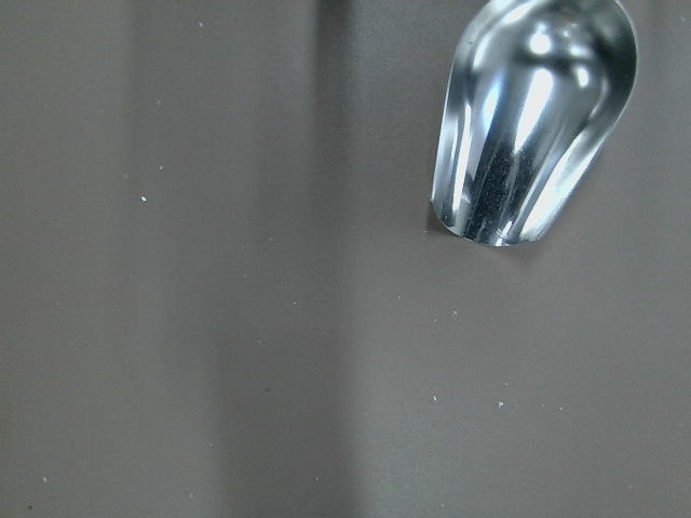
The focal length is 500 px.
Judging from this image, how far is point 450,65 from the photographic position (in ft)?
1.028

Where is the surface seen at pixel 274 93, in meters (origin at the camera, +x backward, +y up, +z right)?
(-0.319, 0.105, -0.046)

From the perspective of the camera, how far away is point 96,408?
0.327m

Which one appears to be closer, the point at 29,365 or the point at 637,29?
the point at 637,29

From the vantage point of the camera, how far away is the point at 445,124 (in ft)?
0.958

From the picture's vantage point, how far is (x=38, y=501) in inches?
12.99

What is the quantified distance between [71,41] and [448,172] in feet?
0.854

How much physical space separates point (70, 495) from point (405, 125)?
326 mm

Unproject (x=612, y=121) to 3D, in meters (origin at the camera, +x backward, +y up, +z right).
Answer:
(-0.276, 0.075, 0.147)

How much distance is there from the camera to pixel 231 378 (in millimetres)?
322

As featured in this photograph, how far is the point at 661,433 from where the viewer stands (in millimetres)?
306

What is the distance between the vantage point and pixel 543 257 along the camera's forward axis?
0.310 metres

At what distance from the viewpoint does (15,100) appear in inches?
12.99

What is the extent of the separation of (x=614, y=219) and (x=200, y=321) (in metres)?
0.268

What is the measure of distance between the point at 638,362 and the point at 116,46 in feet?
1.272

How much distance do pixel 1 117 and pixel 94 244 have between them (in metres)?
0.107

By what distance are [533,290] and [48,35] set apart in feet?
1.169

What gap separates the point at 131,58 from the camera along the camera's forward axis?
32.5 cm

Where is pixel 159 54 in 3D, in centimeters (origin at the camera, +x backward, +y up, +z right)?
(-32.4, 13.2, -12.2)
